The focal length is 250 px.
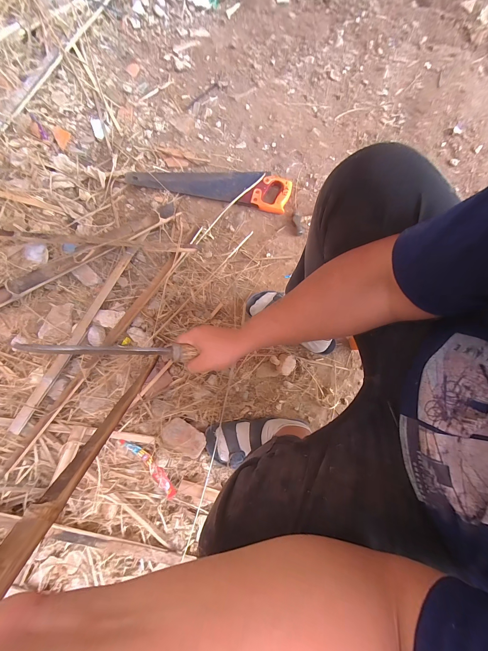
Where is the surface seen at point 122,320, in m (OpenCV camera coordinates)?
(-0.320, -0.013, 0.651)

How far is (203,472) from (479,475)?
0.56 metres

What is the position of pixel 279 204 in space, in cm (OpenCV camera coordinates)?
(11.1, -38.0, 78.0)

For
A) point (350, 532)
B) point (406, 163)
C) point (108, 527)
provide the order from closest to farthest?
point (350, 532) → point (406, 163) → point (108, 527)

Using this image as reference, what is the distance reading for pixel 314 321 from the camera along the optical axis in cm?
33.5

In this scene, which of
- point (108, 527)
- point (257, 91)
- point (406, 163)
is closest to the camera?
point (406, 163)

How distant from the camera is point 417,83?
3.302ft

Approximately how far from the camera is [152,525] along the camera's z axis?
1.925ft

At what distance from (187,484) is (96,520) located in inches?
8.87

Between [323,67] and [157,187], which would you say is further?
[323,67]

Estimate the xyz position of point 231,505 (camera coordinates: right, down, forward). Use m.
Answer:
(-0.013, 0.194, 0.266)

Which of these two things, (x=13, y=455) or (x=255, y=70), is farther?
(x=255, y=70)

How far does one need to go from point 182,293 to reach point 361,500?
2.002 ft

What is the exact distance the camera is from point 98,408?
0.62 meters

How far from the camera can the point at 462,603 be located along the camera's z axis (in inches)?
6.36

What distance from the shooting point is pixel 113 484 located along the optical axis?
0.59m

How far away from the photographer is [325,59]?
101.0 centimetres

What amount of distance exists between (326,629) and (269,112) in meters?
1.24

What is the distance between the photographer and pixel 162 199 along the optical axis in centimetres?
79.2

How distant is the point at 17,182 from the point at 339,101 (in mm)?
1164

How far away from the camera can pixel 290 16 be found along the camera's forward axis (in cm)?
108.0

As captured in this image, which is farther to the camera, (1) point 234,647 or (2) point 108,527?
(2) point 108,527

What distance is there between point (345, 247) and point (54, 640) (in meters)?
0.43
